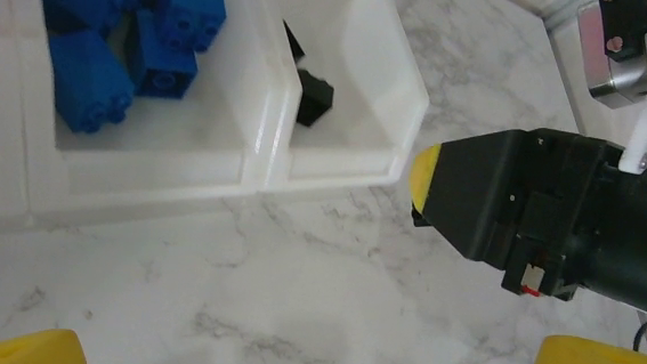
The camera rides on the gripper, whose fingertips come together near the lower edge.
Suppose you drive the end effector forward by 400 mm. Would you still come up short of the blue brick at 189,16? No
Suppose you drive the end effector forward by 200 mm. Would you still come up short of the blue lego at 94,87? No
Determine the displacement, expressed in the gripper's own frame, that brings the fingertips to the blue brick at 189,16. It's 6.7 cm to the left, 4.8 cm up and 19.8 cm forward.
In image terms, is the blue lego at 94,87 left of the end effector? Yes
